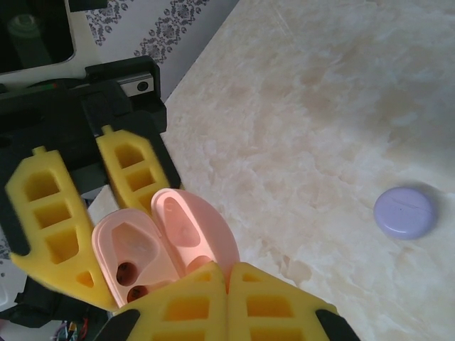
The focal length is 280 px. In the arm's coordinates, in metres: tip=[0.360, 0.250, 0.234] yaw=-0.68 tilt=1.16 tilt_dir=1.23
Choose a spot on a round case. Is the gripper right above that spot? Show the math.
Round case: pixel (405, 212)
Going straight down, the gripper lands at: (384, 326)
Gap right in the picture ≈ 0.047 m
Gap up in the picture ≈ 0.086 m
Picture right, in the arm's axes = (cos(yaw), sin(yaw)) = (cos(-0.68), sin(-0.68)) = (0.778, -0.629)
Picture up, in the arm's axes = (-sin(yaw), cos(yaw)) = (0.629, 0.778)
Move = gap right · picture right + gap up · picture up = 0.047 · (0.778, -0.629) + 0.086 · (0.629, 0.778) = (0.091, 0.037) m
New position = tip + move = (0.360, 0.250) + (0.091, 0.037) = (0.451, 0.287) m
Length of the move = √(0.091² + 0.037²) = 0.098 m
Lined up (within 0.02 m)? 0.098 ≥ 0.02, so no
